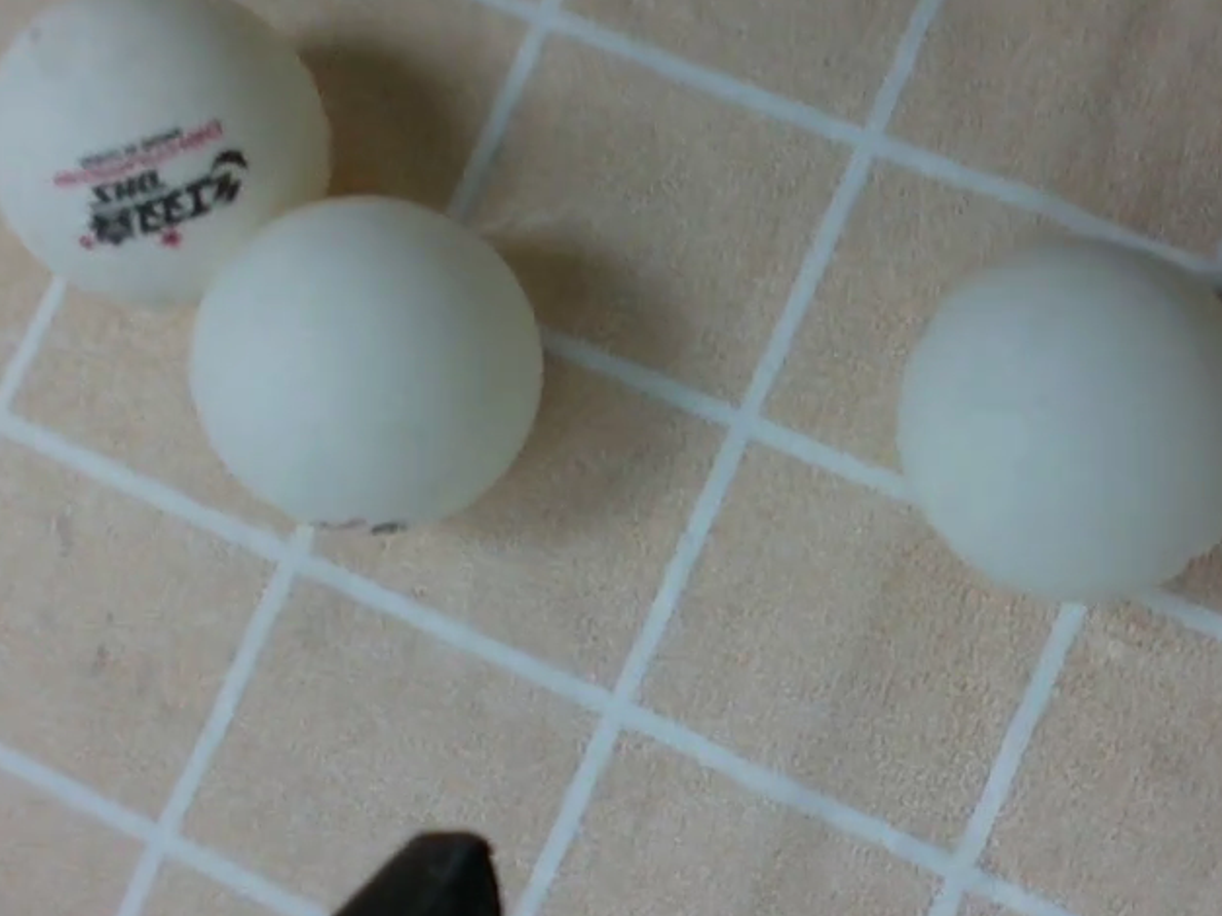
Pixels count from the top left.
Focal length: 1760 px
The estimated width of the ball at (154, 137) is 38 millimeters.
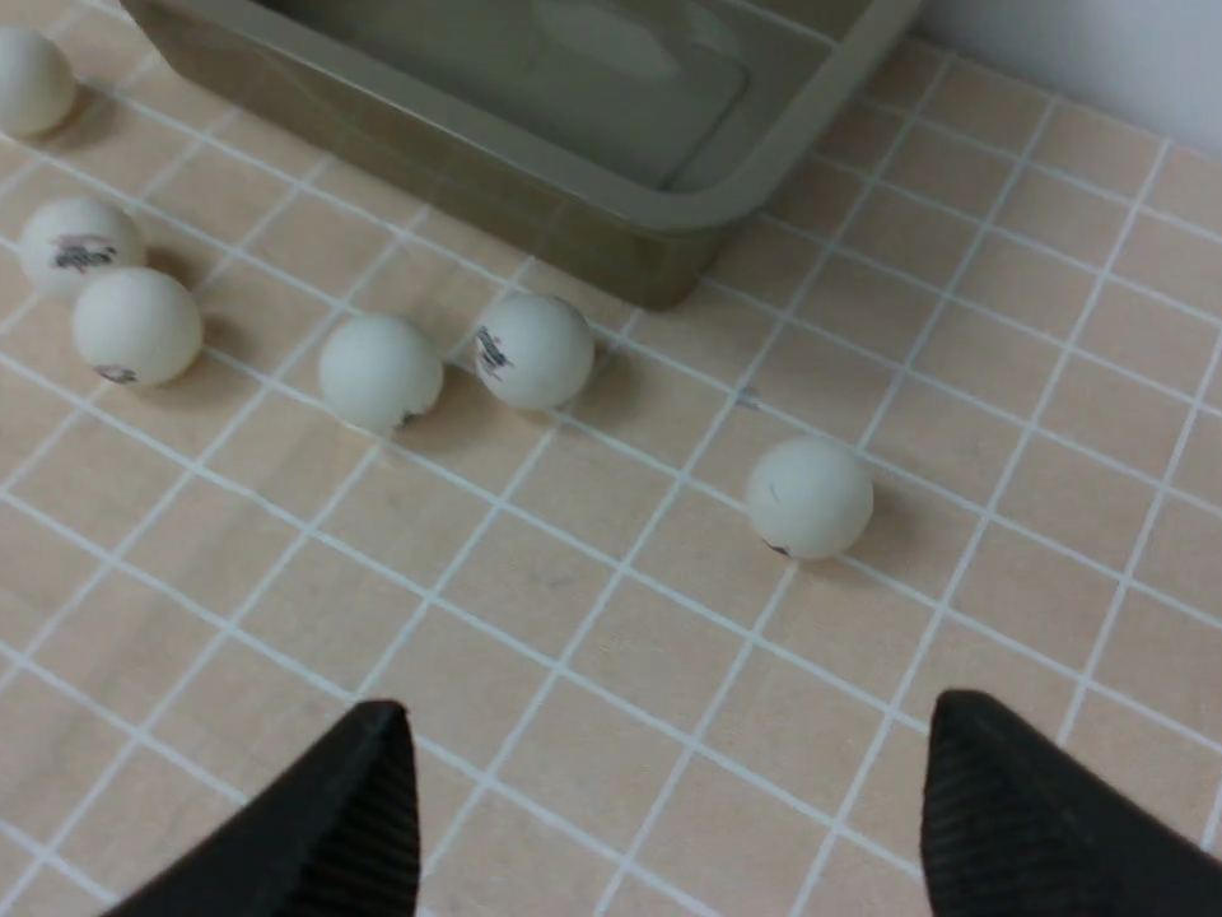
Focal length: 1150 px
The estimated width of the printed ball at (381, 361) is 39 millimeters.
